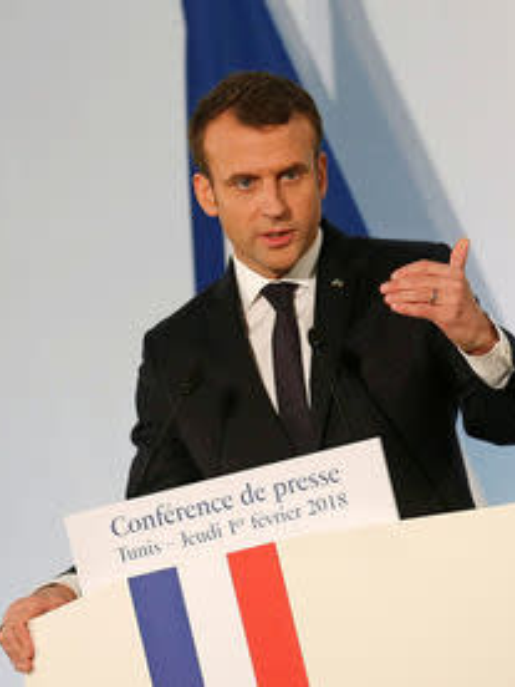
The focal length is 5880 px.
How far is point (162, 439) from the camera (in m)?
6.703
